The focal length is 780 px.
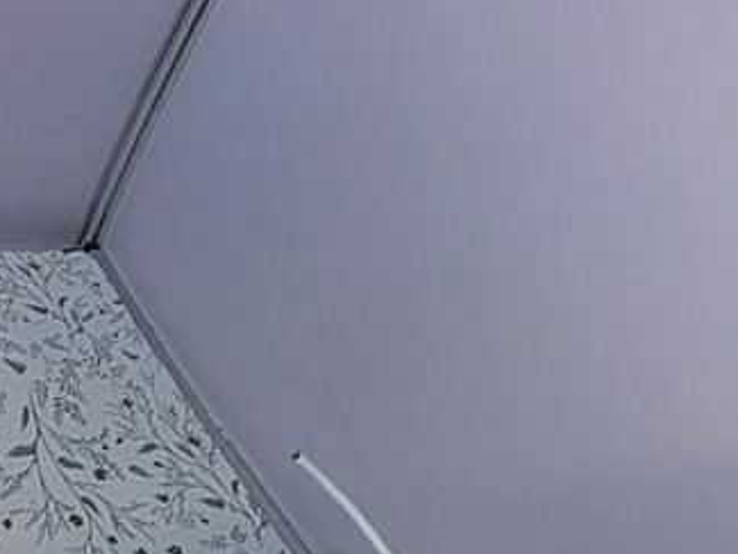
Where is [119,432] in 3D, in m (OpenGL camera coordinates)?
(-0.289, -0.179, -0.853)

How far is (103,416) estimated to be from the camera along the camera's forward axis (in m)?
0.860

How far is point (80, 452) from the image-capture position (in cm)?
79.5

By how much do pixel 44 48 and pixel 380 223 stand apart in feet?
1.636

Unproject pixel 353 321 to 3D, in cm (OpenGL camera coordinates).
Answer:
(-1.7, -4.7, -83.0)

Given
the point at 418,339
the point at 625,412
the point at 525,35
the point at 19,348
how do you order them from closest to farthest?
the point at 625,412
the point at 525,35
the point at 418,339
the point at 19,348

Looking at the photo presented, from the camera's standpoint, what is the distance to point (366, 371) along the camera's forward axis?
819 mm

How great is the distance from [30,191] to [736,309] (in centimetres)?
91.7

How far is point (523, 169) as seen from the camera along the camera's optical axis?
0.704m

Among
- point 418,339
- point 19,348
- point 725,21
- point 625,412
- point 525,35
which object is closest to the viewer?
point 725,21

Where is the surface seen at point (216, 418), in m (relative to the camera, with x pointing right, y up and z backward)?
(-0.195, -0.181, -0.968)

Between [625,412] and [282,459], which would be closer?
[625,412]

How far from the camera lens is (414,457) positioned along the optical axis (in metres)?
0.779

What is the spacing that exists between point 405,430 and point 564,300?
0.729 feet

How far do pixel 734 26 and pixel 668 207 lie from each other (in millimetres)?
166

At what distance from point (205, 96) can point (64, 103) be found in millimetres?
196

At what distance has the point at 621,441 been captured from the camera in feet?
2.100

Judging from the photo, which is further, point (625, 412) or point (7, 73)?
point (7, 73)

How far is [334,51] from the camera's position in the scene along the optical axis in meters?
0.849

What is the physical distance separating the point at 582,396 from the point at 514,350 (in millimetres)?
79

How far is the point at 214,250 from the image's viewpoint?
97.4 cm

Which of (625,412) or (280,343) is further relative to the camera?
(280,343)

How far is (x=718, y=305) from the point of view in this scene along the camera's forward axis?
589 millimetres
